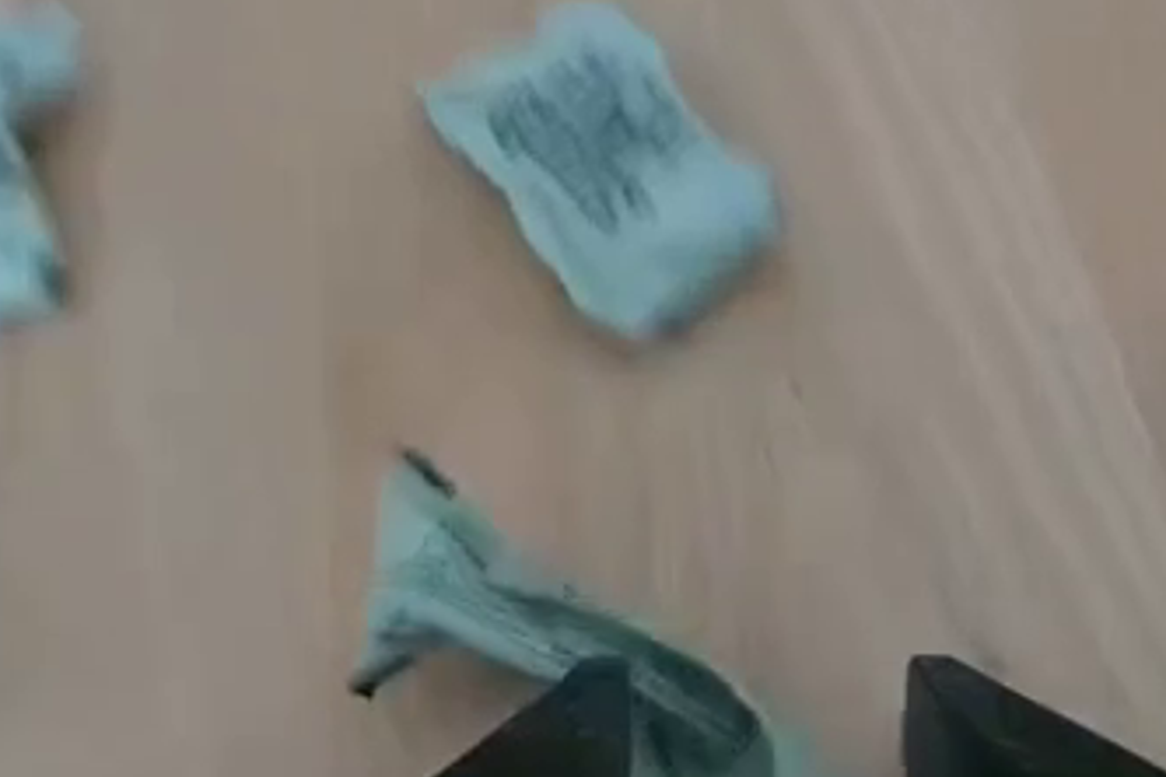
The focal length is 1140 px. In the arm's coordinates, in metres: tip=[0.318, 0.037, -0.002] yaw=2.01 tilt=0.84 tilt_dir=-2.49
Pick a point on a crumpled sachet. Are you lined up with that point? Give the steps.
Crumpled sachet: pixel (512, 628)
Going straight down, the gripper lands at: (773, 719)
Offset right in the image ≈ -0.026 m
Offset up in the image ≈ 0.010 m
Image right, in the arm's axes = (cos(yaw), sin(yaw)) = (cos(2.01), sin(2.01)) = (-0.425, 0.905)
Image up, in the arm's axes = (-sin(yaw), cos(yaw)) = (-0.905, -0.425)
Move = offset right · image right + offset up · image up = -0.026 · (-0.425, 0.905) + 0.010 · (-0.905, -0.425) = (0.002, -0.028) m
Goal = tip + move = (0.318, 0.037) + (0.002, -0.028) = (0.320, 0.009) m
Distance to move = √(0.002² + (-0.028)²) = 0.028 m
Lined up (within 0.02 m)? 0.028 ≥ 0.02, so no
